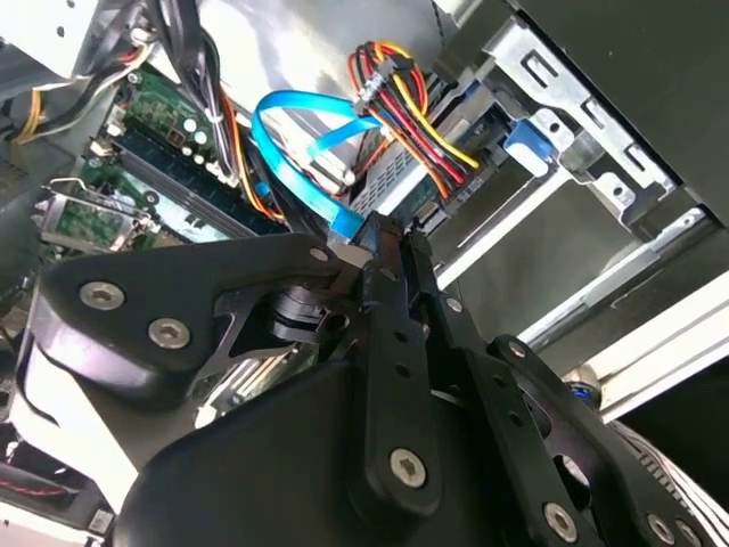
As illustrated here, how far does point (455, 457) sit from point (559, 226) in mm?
199

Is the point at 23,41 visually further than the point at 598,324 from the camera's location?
No

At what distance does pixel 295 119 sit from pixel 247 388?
25.3 cm

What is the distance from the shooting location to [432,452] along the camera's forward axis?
68mm

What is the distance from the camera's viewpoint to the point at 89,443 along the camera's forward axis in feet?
0.221

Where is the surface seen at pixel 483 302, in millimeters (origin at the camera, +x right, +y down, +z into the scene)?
(73, 19, 273)

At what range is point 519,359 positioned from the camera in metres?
0.115

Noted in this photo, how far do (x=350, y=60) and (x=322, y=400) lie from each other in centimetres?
13.6

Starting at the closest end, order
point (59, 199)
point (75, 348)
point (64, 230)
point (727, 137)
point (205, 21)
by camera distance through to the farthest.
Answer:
point (75, 348) → point (727, 137) → point (205, 21) → point (59, 199) → point (64, 230)

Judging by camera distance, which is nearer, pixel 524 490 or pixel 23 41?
pixel 524 490

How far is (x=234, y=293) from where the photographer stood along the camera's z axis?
88 mm

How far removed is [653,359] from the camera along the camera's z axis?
1.379ft

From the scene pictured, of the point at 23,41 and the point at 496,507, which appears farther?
the point at 23,41

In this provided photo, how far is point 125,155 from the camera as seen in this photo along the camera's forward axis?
290 mm

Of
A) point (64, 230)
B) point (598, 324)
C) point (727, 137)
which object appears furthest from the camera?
point (64, 230)

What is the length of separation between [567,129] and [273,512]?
146 millimetres

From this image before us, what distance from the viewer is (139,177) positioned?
1.025 feet

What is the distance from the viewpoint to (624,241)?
18.8cm

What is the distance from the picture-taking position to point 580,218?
23.2cm

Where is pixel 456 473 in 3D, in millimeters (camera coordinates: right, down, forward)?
(16, 34, 75)

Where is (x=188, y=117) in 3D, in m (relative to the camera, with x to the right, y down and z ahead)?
(-0.114, -0.101, 0.295)

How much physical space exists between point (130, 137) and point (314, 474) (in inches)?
11.42

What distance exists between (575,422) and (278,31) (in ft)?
0.911
